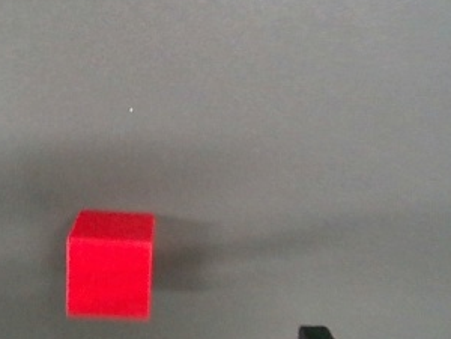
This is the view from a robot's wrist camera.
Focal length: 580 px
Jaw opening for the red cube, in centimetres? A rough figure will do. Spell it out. four centimetres
